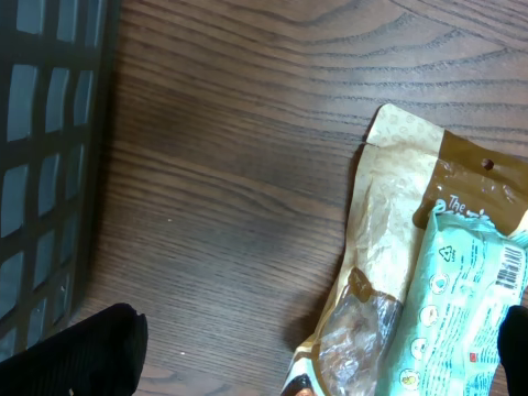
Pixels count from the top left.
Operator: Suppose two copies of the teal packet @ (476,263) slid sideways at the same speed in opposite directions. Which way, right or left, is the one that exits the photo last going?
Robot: left
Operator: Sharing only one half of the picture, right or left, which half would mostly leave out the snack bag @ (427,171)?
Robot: left
